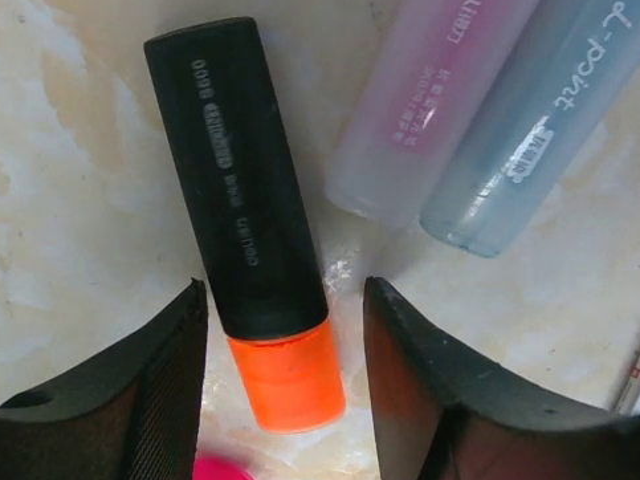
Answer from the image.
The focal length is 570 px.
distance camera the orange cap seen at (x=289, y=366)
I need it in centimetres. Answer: Roughly 14.3 cm
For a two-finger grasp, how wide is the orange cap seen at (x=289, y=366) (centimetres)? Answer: Roughly 2.5 cm
